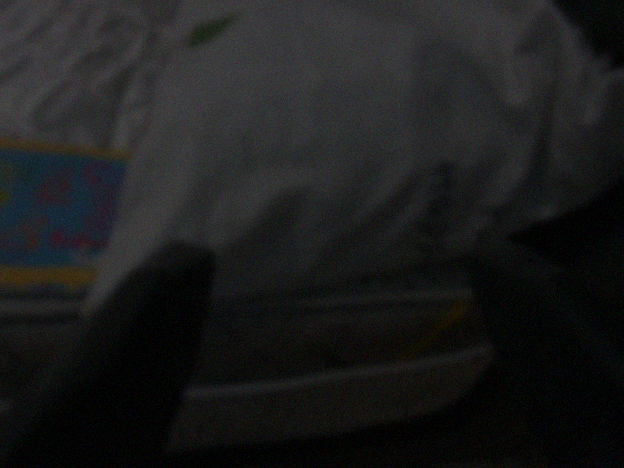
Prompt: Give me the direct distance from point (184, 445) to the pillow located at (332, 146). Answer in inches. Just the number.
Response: 12.4

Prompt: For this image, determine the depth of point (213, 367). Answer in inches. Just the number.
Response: 11.2

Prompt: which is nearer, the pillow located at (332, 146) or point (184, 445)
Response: pillow located at (332, 146)

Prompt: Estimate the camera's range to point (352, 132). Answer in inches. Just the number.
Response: 9.1

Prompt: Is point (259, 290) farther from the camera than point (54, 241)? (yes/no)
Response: No.

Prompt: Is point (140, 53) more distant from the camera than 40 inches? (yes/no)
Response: No.

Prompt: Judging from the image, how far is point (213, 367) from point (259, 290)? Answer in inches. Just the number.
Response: 3.1

